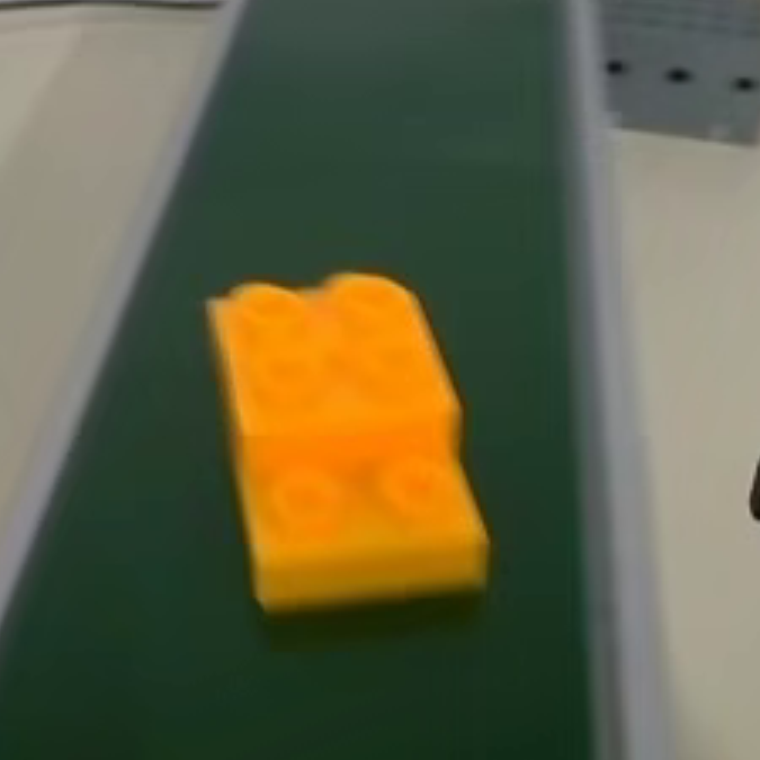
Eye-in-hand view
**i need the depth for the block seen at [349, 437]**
about 186mm

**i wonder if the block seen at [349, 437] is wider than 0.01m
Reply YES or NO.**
YES

